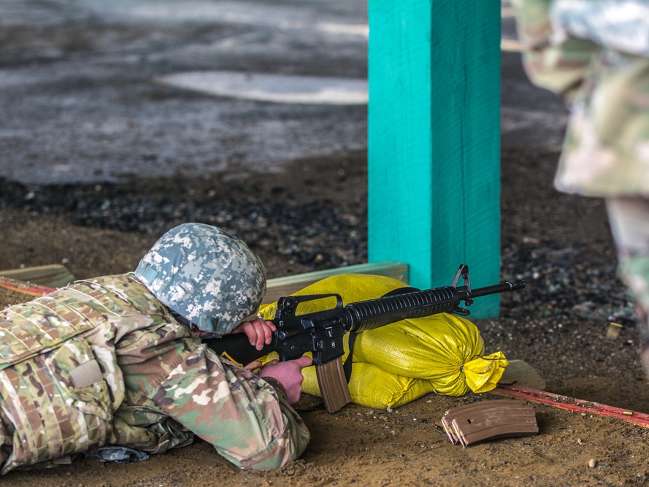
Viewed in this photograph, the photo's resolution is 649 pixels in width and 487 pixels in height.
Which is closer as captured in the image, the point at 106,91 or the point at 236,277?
the point at 236,277

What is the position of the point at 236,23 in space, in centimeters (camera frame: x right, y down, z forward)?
(-153, -384, 3047)

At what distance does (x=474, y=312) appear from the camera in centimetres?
914

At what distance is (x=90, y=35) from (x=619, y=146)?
2561 centimetres

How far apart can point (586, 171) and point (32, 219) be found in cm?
1012

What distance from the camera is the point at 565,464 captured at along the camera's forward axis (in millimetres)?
5369

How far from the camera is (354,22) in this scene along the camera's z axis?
3030 cm

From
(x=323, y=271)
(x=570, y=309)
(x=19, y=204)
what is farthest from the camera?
(x=19, y=204)

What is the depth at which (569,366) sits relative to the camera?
8.53m

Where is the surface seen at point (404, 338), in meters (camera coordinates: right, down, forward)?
(0.30, 0.36, 6.60)

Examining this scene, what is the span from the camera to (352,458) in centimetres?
549

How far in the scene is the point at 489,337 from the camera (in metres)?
8.94

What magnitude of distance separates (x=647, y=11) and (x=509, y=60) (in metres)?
21.8

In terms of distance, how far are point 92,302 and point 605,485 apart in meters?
1.61

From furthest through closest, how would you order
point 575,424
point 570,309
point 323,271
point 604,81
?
point 570,309
point 323,271
point 575,424
point 604,81

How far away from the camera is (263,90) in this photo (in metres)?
21.7

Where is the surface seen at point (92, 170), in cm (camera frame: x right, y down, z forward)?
(-210, -66, 1580)

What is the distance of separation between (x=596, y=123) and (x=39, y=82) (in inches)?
761

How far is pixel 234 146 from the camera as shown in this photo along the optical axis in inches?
694

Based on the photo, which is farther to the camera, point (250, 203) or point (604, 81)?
point (250, 203)

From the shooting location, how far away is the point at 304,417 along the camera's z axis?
632 cm

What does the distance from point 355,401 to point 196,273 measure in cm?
147

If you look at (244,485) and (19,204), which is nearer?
(244,485)
